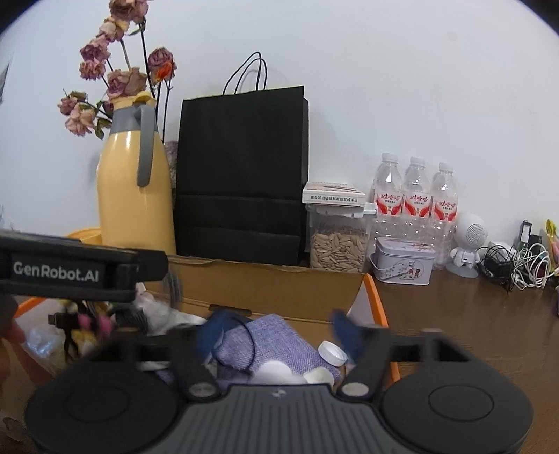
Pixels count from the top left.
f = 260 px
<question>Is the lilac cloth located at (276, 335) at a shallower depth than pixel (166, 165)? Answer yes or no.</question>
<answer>Yes</answer>
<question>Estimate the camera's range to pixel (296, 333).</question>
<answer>0.245 m</answer>
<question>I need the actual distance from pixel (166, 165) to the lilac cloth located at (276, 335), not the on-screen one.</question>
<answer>0.336 m</answer>
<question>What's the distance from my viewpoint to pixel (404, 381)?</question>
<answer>0.056 m</answer>
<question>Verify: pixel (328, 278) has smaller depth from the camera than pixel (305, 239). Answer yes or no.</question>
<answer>Yes</answer>
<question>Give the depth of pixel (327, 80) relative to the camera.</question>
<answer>0.459 m</answer>
